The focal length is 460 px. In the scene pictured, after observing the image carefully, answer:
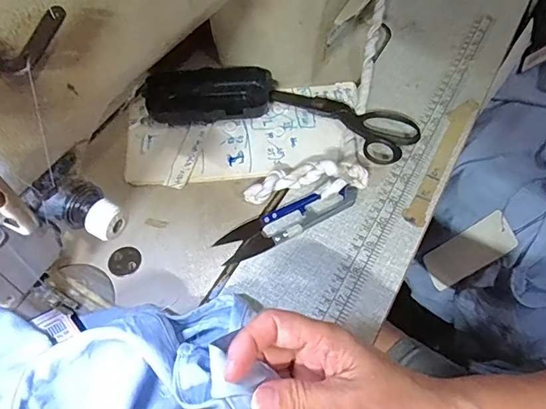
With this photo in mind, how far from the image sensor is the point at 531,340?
505mm

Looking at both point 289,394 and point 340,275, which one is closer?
point 289,394

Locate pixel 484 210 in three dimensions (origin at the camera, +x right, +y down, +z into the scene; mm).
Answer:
(244, 7, 530)

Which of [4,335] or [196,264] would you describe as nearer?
[4,335]

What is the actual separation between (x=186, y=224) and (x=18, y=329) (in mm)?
135

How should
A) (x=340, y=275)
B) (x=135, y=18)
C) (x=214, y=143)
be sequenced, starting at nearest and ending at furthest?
1. (x=135, y=18)
2. (x=340, y=275)
3. (x=214, y=143)

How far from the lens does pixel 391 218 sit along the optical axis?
1.214 feet

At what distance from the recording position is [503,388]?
26.6cm

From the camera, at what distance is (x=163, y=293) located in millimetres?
337

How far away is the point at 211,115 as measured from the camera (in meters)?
0.421

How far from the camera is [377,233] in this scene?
0.362 m

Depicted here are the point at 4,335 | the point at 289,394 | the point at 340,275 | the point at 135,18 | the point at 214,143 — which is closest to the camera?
the point at 135,18

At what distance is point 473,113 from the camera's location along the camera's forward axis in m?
0.432

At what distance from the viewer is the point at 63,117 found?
20.0 cm

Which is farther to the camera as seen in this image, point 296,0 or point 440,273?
point 440,273

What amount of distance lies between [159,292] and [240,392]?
0.119m

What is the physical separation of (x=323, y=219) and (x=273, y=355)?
0.443 feet

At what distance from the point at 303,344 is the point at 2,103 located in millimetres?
182

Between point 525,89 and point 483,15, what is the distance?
0.321 ft

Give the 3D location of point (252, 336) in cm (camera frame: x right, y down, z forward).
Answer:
(-1.1, 7.0, 24.3)

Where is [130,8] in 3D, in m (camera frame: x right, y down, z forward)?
(-0.065, -0.090, 0.210)

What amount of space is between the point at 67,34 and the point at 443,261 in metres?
0.499

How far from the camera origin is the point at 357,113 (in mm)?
424
